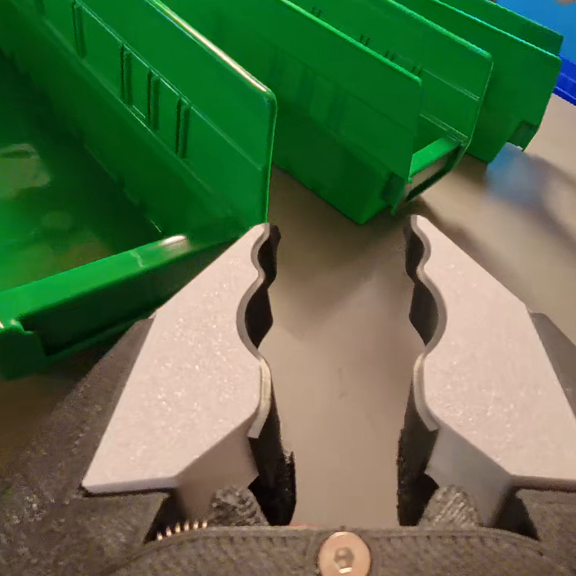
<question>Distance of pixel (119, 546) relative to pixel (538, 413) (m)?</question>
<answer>Approx. 0.065 meters</answer>
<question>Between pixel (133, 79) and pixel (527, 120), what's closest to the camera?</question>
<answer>Pixel (133, 79)</answer>
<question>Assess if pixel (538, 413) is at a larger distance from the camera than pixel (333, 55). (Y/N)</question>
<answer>N</answer>
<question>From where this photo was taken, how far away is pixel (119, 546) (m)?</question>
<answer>Approx. 0.060 meters</answer>
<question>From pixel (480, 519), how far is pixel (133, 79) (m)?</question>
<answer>Approx. 0.218 meters</answer>
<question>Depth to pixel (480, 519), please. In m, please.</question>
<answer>Approx. 0.065 meters</answer>
